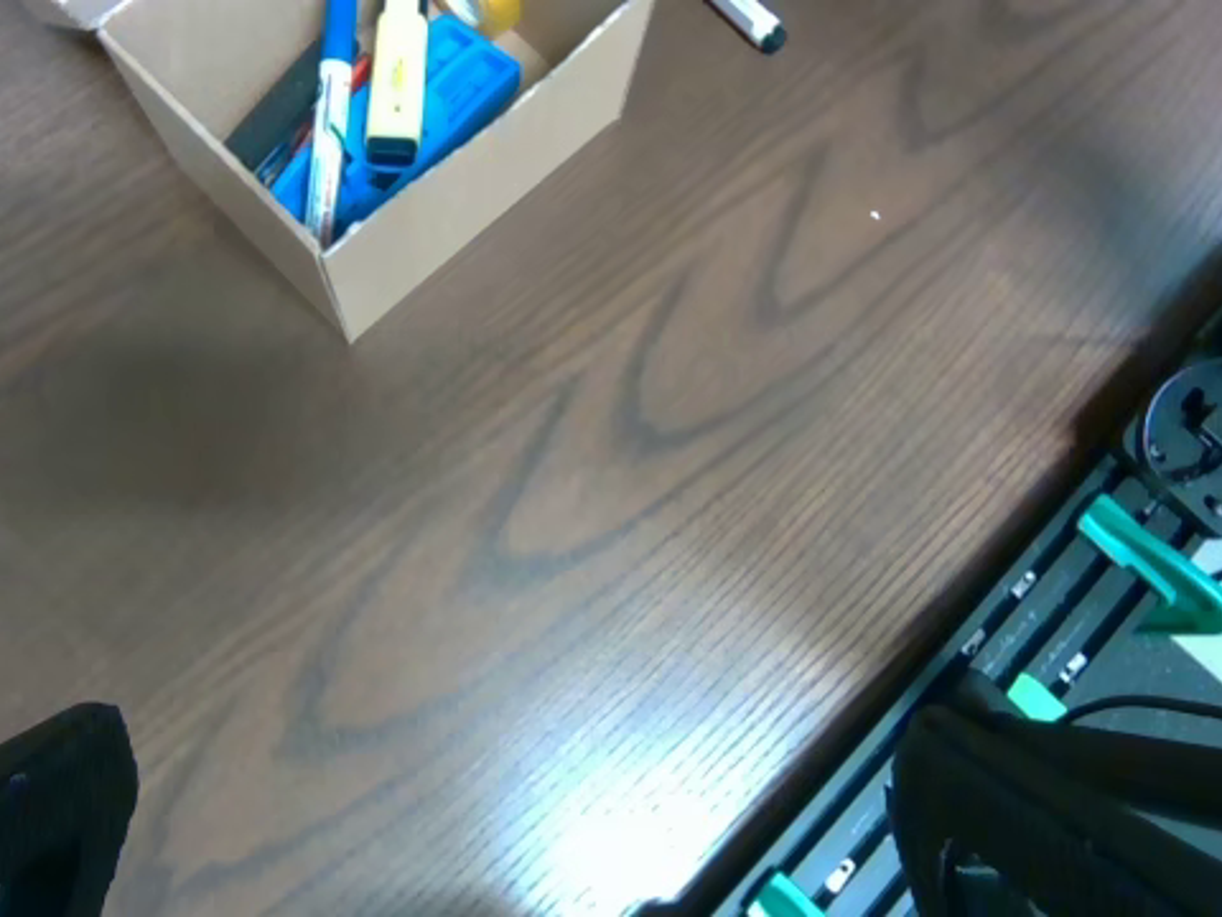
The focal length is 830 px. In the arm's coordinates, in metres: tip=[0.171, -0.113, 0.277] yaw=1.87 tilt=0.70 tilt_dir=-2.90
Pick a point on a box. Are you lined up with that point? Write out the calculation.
Box: at (202, 52)
Spot straight below the gripper: (467, 687)
Error right in the picture ≈ -0.129 m
Error up in the picture ≈ 0.281 m
Picture right, in the arm's axes = (cos(yaw), sin(yaw)) = (cos(1.87), sin(1.87)) = (-0.295, 0.956)
Picture up, in the arm's axes = (-sin(yaw), cos(yaw)) = (-0.956, -0.295)
Move = error right × picture right + error up × picture up = -0.129 × (-0.295, 0.956) + 0.281 × (-0.956, -0.295) = (-0.231, -0.206) m
Goal = tip + move = (0.171, -0.113) + (-0.231, -0.206) = (-0.060, -0.319) m
Length of the move = √((-0.231)² + (-0.206)²) = 0.310 m
Lined up (within 0.02 m)? 0.310 ≥ 0.02, so no
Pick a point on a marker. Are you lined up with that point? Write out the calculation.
Marker: at (332, 110)
Spot straight below the gripper: (467, 687)
Error right in the picture ≈ -0.070 m
Error up in the picture ≈ 0.261 m
Picture right, in the arm's axes = (cos(yaw), sin(yaw)) = (cos(1.87), sin(1.87)) = (-0.295, 0.956)
Picture up, in the arm's axes = (-sin(yaw), cos(yaw)) = (-0.956, -0.295)
Move = error right × picture right + error up × picture up = -0.070 × (-0.295, 0.956) + 0.261 × (-0.956, -0.295) = (-0.229, -0.144) m
Goal = tip + move = (0.171, -0.113) + (-0.229, -0.144) = (-0.058, -0.257) m
Length of the move = √((-0.229)² + (-0.144)²) = 0.271 m
Lined up (within 0.02 m)? 0.271 ≥ 0.02, so no
